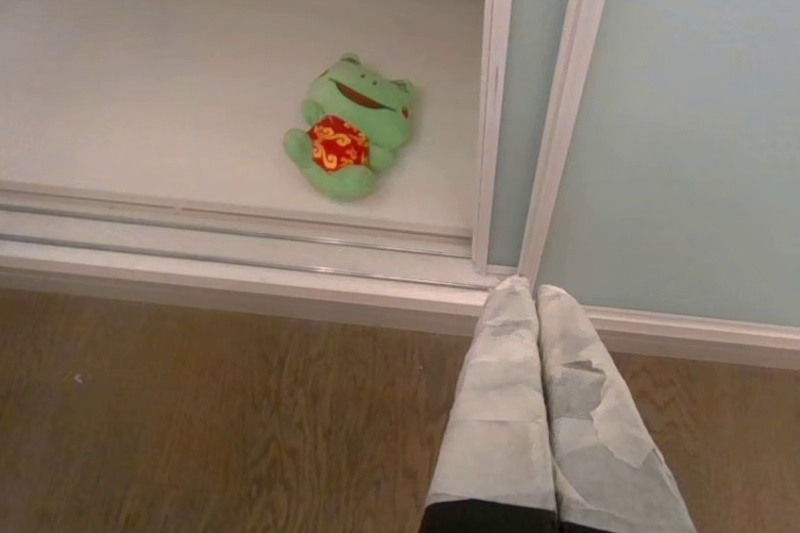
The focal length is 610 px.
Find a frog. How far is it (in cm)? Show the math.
Location: (356, 110)
Edge pixels: (319, 191), (378, 73)
Size in the image = √((378 - 319)² + (191 - 73)²) = 132 px
True size ≈ 16.2 cm
Distance from the camera = focal length · true size / size in the image = 610 · 16.2 / 132 = 74.9 cm
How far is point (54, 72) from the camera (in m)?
0.805
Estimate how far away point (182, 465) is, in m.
0.680
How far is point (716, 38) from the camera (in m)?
0.379
